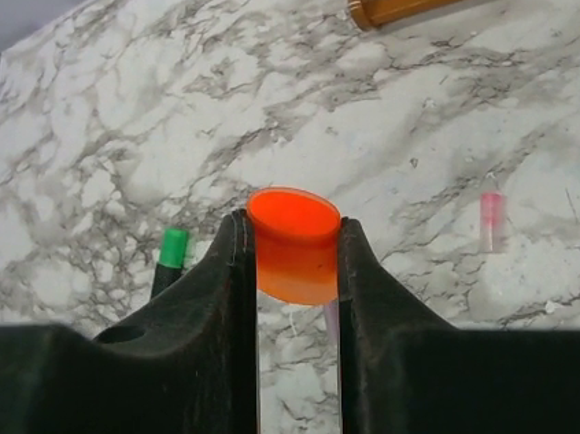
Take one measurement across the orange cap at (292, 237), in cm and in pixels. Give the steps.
Physical span ≈ 3.1 cm
Endpoints: (289, 303), (295, 190)
Span in the image = √((295 - 289)² + (303 - 190)²) = 113 px
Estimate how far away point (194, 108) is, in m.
0.542
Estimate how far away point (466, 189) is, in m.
0.372
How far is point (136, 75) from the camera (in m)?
0.608
